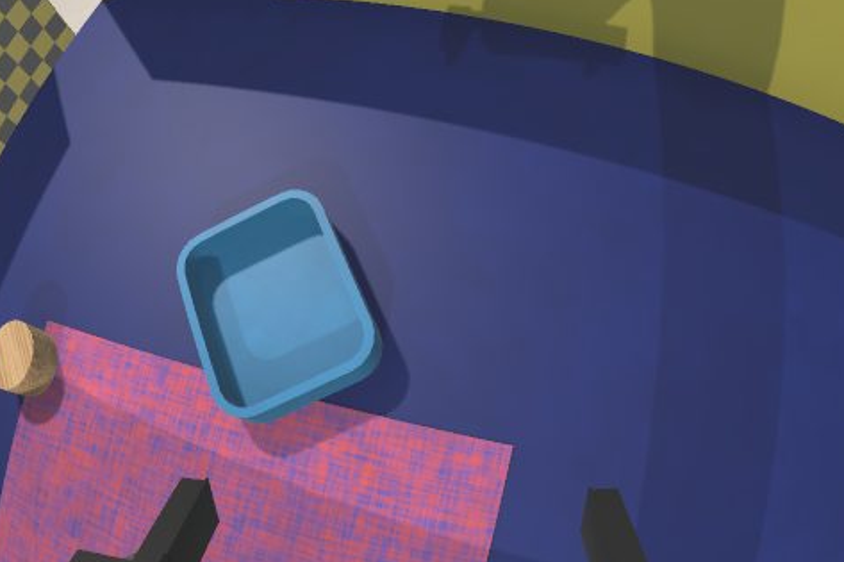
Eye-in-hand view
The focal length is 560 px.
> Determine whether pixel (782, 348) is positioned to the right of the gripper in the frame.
Yep.
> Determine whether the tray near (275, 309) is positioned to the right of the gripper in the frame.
Nope.
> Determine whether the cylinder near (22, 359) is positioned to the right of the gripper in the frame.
Nope.
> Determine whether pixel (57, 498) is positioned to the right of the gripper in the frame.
Nope.
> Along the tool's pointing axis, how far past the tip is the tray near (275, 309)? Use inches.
~9.6 in.
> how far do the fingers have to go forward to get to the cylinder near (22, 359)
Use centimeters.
~20.6 cm.
